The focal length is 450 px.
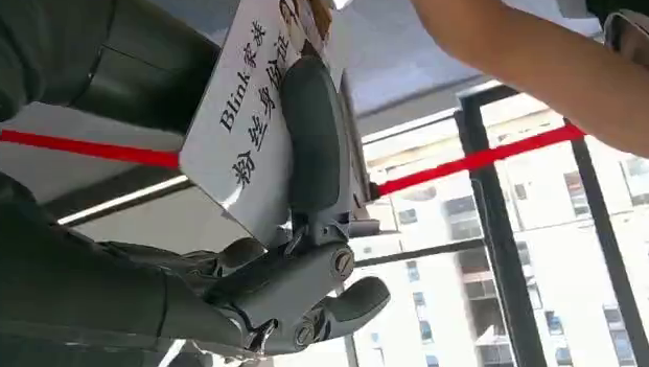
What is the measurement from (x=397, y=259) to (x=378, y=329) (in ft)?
2.08

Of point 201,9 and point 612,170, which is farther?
point 612,170

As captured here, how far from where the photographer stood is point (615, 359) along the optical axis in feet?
9.97

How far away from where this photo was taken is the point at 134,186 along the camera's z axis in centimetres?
390.4

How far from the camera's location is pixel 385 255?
13.045 ft

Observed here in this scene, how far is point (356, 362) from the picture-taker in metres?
4.00

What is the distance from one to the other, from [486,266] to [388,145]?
131.7cm

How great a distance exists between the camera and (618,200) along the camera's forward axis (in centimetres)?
310.8

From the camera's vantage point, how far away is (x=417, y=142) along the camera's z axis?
4.00 metres

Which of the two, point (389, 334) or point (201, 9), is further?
point (389, 334)

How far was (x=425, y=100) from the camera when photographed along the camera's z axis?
3749mm

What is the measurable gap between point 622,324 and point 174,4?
330.0 cm

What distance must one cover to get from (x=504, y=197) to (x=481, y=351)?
1228 millimetres

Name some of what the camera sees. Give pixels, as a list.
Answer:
- card (250,117)

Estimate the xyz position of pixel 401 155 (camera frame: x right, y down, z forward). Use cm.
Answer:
(68.7, -25.5, 406.6)

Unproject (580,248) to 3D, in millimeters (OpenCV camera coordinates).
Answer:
(1778, 449, 3188)

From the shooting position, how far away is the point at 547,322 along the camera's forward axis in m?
3.23

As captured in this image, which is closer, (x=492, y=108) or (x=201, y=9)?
(x=201, y=9)
